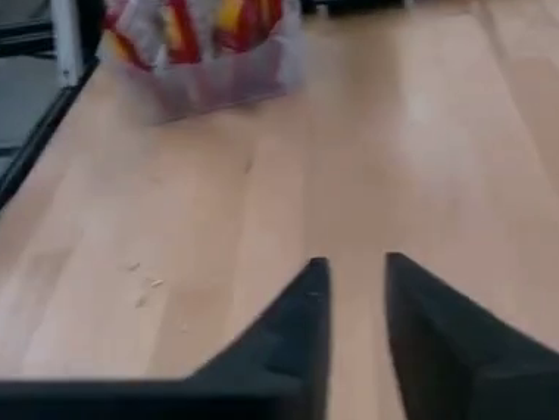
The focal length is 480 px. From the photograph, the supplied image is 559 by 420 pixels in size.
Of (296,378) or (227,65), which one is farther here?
(227,65)

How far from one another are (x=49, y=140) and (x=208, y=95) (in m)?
0.19

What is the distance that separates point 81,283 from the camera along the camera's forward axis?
1.184 ft

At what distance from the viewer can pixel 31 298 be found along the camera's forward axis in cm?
36.1

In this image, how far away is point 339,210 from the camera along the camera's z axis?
364mm

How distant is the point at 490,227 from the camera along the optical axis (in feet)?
1.05

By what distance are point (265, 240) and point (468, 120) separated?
206 millimetres

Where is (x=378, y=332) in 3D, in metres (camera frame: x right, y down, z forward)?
(0.059, 0.072, 0.282)

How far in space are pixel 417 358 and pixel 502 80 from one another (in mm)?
424

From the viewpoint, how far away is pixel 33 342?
328mm

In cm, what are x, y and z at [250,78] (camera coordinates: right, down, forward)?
(-2.8, -12.8, 46.9)

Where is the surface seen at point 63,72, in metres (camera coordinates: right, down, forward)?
(-0.264, -0.168, 0.598)

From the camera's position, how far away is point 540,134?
0.38 metres

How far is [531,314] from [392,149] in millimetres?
178

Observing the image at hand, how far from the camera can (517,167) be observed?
35.6 centimetres

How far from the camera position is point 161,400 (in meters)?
0.04

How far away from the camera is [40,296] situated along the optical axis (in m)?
0.36

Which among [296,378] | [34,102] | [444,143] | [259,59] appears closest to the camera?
[296,378]

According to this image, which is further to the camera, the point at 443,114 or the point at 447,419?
the point at 443,114

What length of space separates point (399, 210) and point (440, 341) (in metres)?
0.29

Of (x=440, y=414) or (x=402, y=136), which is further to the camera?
(x=402, y=136)

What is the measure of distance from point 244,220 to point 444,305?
0.30 metres

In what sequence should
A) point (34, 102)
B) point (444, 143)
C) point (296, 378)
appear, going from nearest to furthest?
point (296, 378) < point (444, 143) < point (34, 102)
